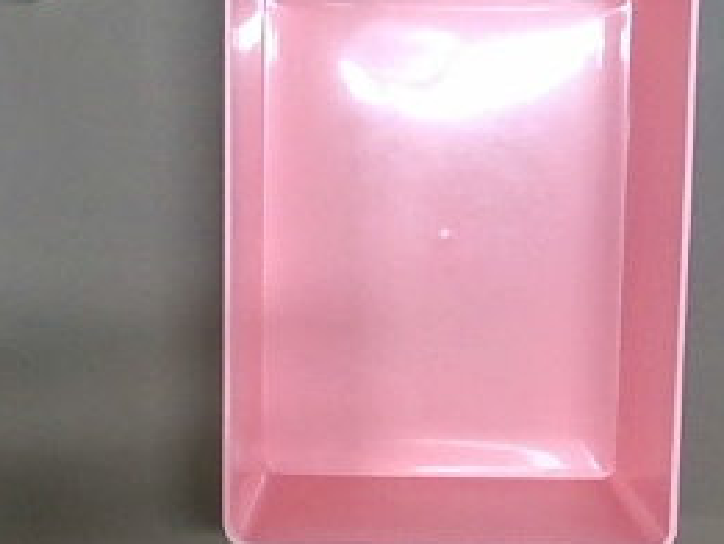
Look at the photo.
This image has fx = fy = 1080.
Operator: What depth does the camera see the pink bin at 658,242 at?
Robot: 0.60 meters
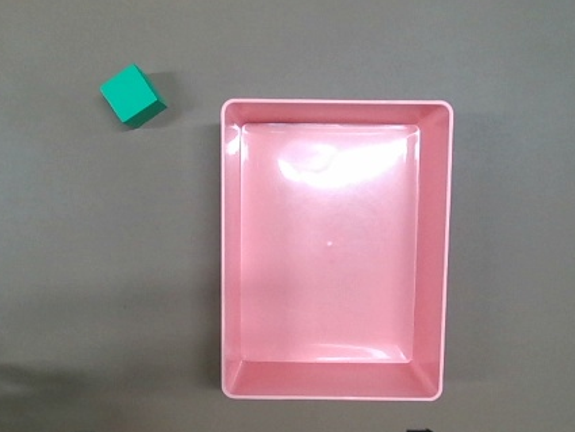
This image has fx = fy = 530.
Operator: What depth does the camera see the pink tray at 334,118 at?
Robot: 0.62 meters
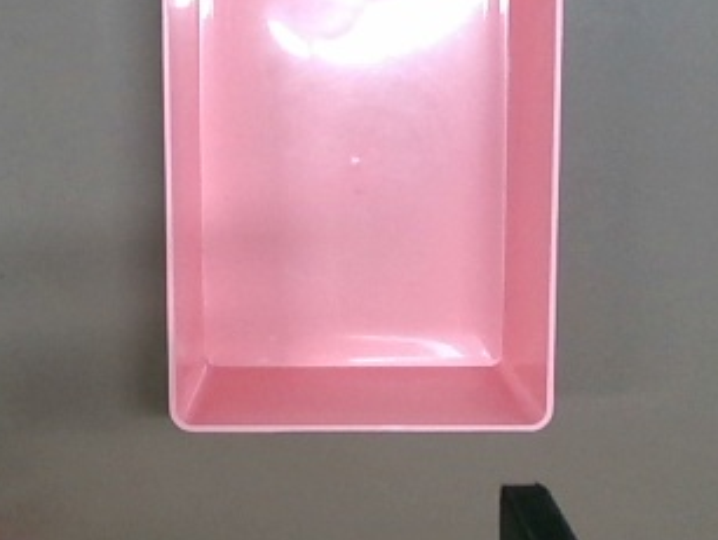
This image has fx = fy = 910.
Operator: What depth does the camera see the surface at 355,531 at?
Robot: 0.71 meters
